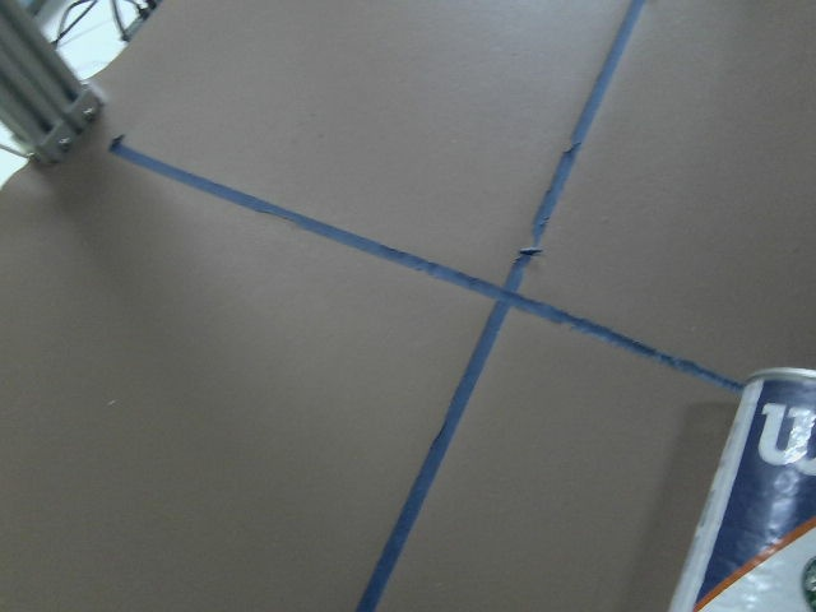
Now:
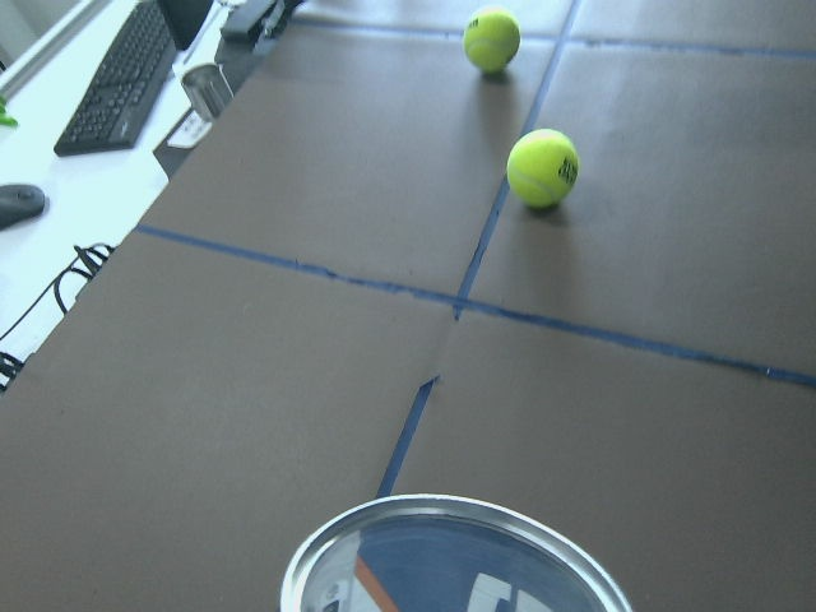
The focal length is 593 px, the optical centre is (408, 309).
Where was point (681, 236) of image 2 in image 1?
out of view
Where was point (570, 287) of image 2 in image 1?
out of view
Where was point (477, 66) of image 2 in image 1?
out of view
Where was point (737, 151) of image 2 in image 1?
out of view
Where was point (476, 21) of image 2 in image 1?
out of view
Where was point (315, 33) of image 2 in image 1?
out of view
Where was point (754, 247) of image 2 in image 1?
out of view
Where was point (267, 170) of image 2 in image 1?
out of view
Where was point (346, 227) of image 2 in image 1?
out of view
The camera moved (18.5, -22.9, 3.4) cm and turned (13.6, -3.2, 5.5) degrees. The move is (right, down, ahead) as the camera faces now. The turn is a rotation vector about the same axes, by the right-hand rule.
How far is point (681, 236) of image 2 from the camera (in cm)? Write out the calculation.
Match in image 1: out of view, so can't triangulate
Depth by eye ≈ 54.2 cm
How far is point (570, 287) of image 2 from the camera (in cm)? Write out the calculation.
Match in image 1: out of view, so can't triangulate
Depth by eye ≈ 53.2 cm
